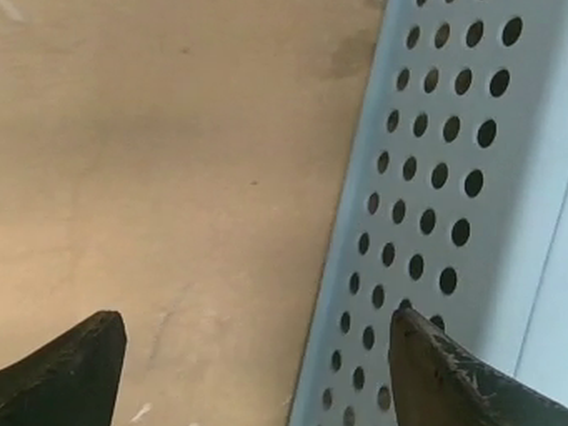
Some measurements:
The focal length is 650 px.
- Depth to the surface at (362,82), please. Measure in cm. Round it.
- roughly 24 cm
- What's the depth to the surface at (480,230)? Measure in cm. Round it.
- roughly 18 cm
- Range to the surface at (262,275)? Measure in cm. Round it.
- roughly 24 cm
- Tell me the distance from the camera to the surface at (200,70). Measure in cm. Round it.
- roughly 21 cm
